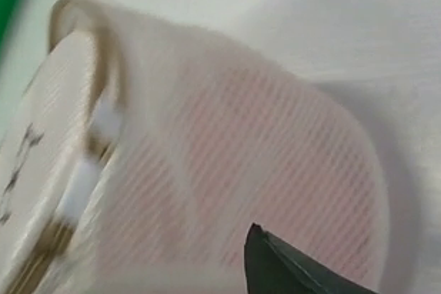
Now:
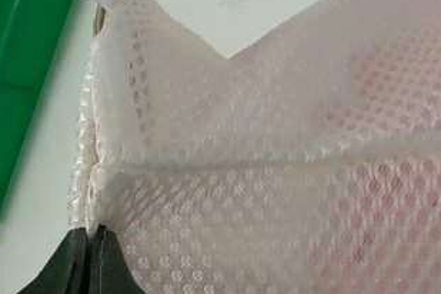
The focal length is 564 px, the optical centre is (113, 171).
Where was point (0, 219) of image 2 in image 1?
out of view
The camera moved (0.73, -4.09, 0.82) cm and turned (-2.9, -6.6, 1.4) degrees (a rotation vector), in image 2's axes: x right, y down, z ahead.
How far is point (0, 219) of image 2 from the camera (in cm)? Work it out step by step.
In image 1: out of view, so can't triangulate
Depth by eye: about 66.2 cm
